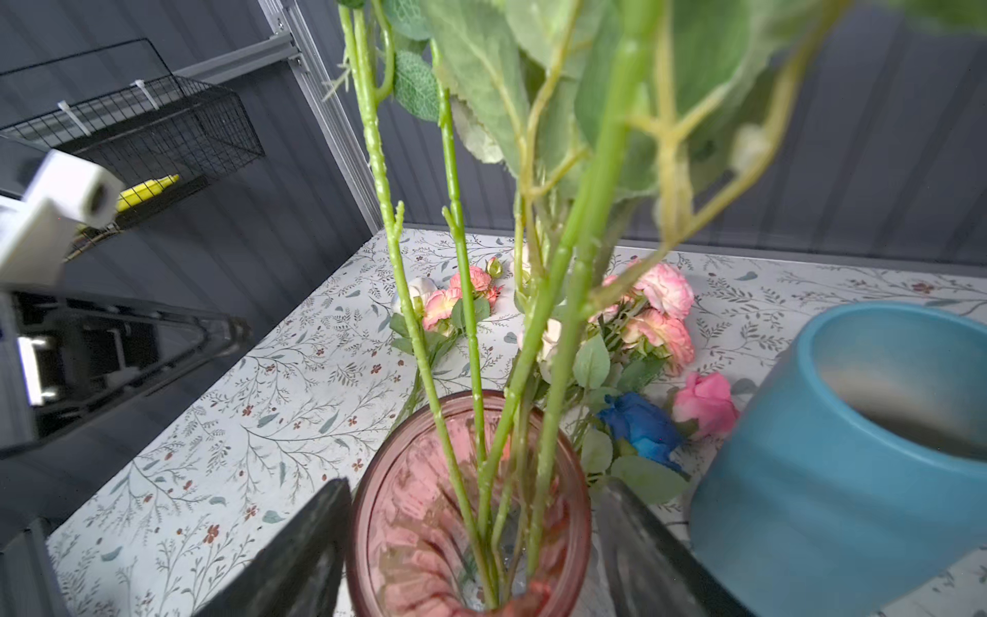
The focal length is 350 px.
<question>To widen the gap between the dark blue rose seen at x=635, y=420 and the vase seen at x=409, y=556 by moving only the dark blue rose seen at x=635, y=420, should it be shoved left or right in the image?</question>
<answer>Right</answer>
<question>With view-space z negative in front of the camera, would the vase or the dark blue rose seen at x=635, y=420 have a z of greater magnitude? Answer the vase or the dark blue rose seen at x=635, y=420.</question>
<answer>The dark blue rose</answer>
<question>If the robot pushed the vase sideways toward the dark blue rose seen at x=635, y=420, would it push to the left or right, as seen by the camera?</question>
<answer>Right</answer>
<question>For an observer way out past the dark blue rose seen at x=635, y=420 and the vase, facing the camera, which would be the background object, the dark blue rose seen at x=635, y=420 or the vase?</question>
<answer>The vase</answer>
